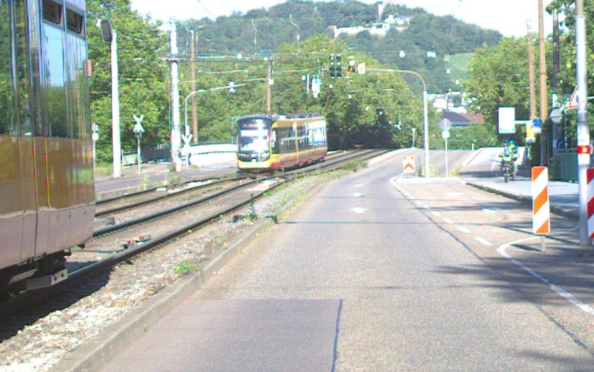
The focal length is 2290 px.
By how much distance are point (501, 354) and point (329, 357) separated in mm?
1332

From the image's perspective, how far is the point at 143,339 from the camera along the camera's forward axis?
17671 millimetres

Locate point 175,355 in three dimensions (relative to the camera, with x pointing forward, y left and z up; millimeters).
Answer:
(16803, 889, -1229)

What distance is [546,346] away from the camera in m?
17.7

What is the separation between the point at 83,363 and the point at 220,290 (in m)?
10.0

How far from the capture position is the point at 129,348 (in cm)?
1676

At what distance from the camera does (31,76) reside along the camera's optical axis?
1867 cm

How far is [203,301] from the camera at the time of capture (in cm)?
2252

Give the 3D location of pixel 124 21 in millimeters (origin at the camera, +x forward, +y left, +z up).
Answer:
(24986, 1870, 1771)

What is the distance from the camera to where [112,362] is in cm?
1561

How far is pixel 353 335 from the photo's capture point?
18806mm

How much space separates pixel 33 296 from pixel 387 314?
345 centimetres

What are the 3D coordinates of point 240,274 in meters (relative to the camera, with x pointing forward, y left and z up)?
(27.43, 0.67, -1.05)

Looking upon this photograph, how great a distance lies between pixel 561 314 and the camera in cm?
2104

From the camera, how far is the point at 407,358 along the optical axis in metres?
16.7

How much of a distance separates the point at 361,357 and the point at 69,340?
2354 millimetres
